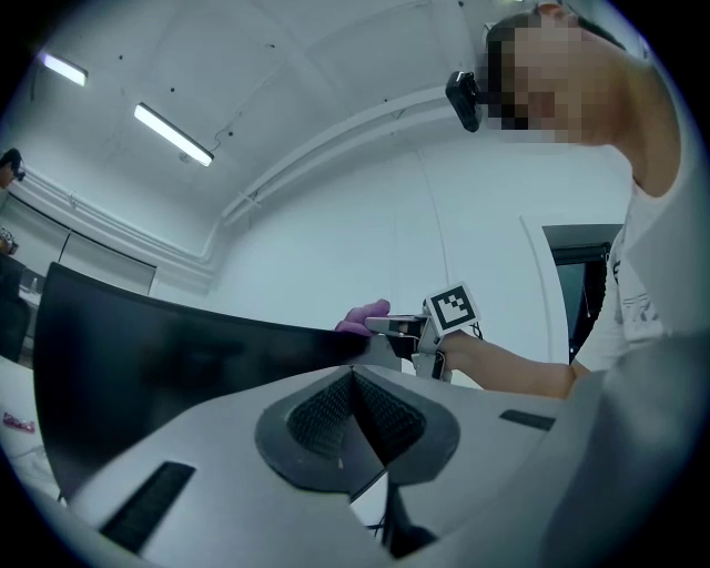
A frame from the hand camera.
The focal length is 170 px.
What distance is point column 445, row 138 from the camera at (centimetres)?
The camera is 118.7 centimetres from point column 445, row 138.

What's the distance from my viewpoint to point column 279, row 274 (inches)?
Looks like 66.2 inches.

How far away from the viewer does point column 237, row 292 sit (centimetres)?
I'd say 206.7 centimetres.

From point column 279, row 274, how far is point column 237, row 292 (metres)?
It comes to 0.931 metres.

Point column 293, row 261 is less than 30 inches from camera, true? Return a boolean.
false

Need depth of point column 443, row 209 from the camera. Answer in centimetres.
Its depth is about 101.8 centimetres.

